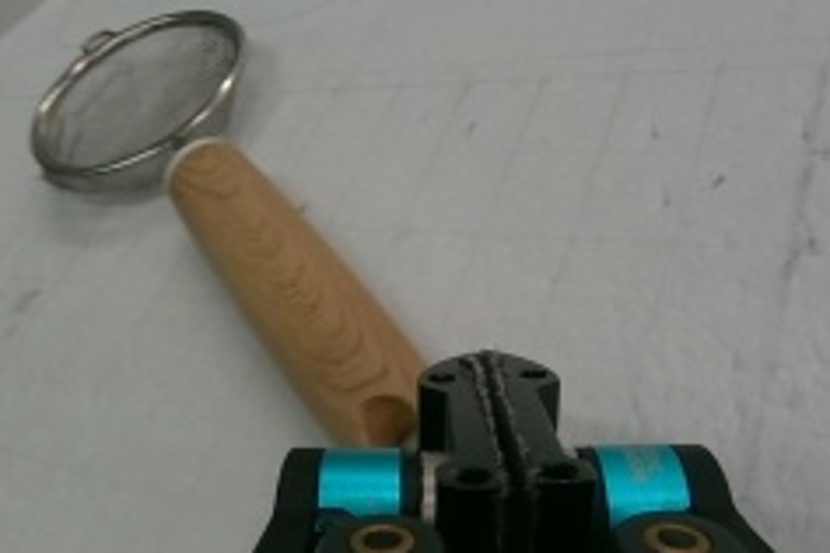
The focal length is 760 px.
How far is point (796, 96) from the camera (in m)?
0.148
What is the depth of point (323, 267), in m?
0.152
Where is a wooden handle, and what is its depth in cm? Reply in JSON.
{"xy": [348, 358], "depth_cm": 13.5}
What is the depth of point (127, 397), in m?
0.172
